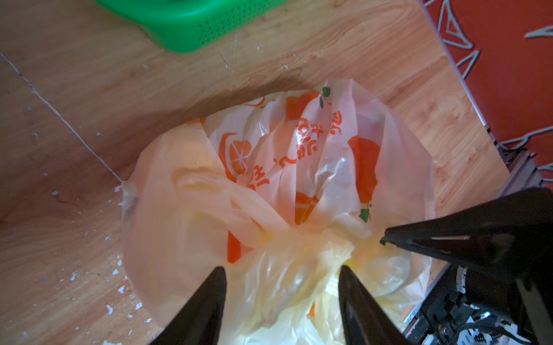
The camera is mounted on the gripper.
If I'm looking through this camera, how far away is the spot at pixel (84, 12)? Report lengths in cm. Tell me briefly. -> Close to 20.5cm.
How far does the camera sit from the spot at pixel (183, 88)? Report lengths in cm. Tell me briefly. -> 22.6cm.
Give me the range from the camera to the spot at pixel (75, 315). Report lengths in cm. Answer in a sentence. -> I'd say 17.9cm.
Which object has the greater depth, the spot at pixel (133, 317) or the spot at pixel (458, 21)? Answer in a sentence. -> The spot at pixel (458, 21) lies farther out.
